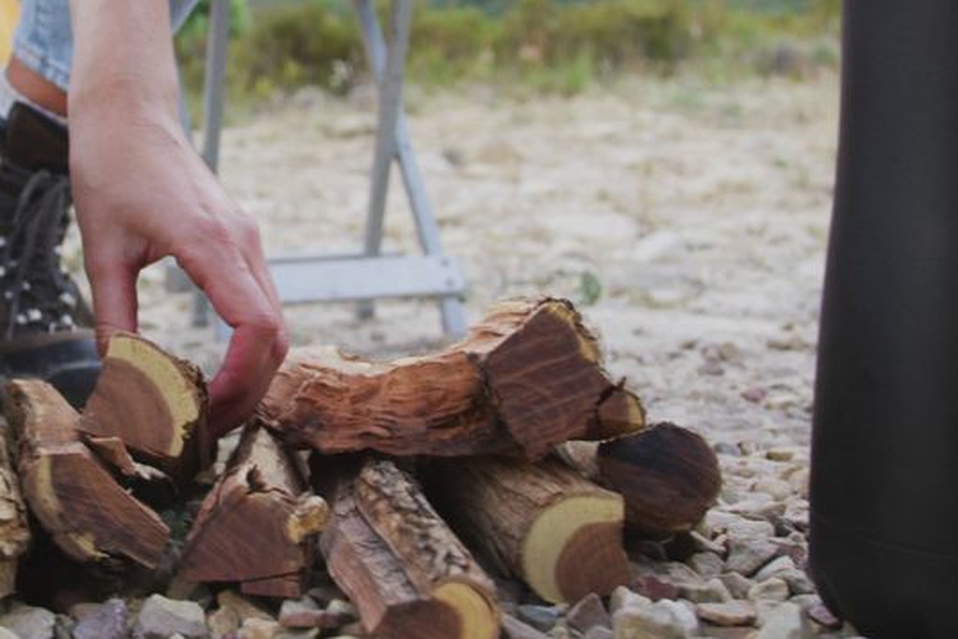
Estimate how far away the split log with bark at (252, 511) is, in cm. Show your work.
Edges: (262, 426), (192, 585)
Real size: about 5.7 cm
Size in pixels = sqrt((262 - 192)^2 + (585 - 426)^2) = 174 px
Focal length: about 2040 px
Depth = focal length * real size / size in pixels = 2040 * 5.7 / 174 = 66.8 cm
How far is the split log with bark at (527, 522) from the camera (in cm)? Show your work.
Edges: (434, 503), (624, 503)
Real size: about 6.3 cm
Size in pixels = 624 - 434 = 190 px
Depth = focal length * real size / size in pixels = 2040 * 6.3 / 190 = 67.6 cm
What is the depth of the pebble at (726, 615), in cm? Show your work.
Edges: (696, 615), (758, 612)
Real size: about 2.0 cm
Size in pixels = sqrt((758 - 696)^2 + (615 - 612)^2) = 62 px
Depth = focal length * real size / size in pixels = 2040 * 2.0 / 62 = 65.8 cm
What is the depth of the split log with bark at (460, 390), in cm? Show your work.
Edges: (269, 428), (602, 351)
Real size: about 11.6 cm
Size in pixels = sqrt((602 - 269)^2 + (428 - 351)^2) = 342 px
Depth = focal length * real size / size in pixels = 2040 * 11.6 / 342 = 69.2 cm
